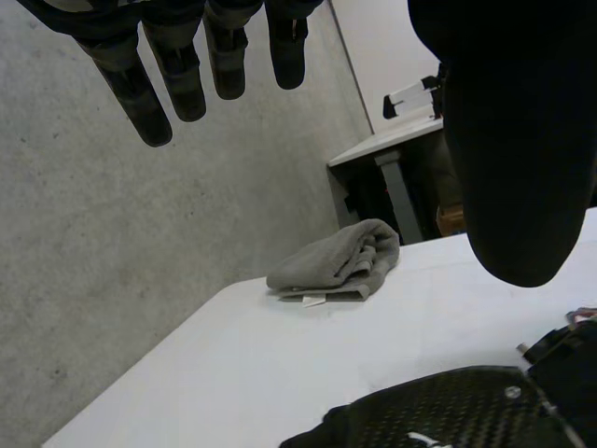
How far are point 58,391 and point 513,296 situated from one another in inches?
26.86

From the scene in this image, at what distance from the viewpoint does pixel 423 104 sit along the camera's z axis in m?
1.909

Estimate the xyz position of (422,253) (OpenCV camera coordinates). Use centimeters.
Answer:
(22.6, 4.8, 67.4)

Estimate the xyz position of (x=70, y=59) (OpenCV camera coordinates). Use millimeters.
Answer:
(-459, -336, 726)

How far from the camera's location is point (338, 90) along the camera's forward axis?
7.385ft

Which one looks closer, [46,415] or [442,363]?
[442,363]

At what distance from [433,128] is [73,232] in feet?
5.177

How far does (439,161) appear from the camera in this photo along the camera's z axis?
7.828 ft

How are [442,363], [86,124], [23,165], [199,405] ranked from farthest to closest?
[86,124] → [23,165] → [199,405] → [442,363]

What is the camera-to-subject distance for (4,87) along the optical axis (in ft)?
1.996

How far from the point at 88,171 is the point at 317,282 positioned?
1.614 feet

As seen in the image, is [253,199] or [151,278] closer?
[151,278]

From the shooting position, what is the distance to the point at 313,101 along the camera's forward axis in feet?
6.092

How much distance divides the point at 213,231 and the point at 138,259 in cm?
24.8

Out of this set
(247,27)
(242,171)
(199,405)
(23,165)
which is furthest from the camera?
(247,27)

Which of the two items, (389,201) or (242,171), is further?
(389,201)

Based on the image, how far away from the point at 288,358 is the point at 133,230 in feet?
1.496

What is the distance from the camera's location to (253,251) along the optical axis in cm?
111.6

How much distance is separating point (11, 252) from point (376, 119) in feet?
8.071

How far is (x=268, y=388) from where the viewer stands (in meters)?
0.460

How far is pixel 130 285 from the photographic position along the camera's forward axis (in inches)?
28.71

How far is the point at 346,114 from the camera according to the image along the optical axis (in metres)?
2.290

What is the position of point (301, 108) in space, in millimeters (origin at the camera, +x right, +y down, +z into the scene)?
(11, -551, 1701)
